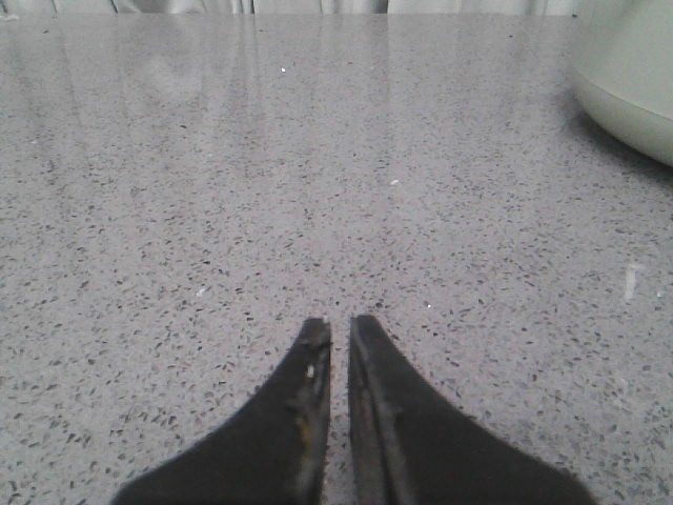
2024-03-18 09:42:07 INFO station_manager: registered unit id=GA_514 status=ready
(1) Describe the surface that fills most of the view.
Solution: A speckled grey countertop
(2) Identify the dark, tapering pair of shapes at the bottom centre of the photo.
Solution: Gripper fingers
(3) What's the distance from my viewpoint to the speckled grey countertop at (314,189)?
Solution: 26.6 centimeters.
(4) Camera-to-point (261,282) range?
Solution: 20.5 centimeters.
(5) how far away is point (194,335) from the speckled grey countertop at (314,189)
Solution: 10.9 centimeters.
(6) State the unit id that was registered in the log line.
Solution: GA_514
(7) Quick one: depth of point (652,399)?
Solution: 16.0 centimeters.
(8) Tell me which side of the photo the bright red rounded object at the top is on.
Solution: The rounded object at the top is on the right side, but it is pale off-white, not bright red.
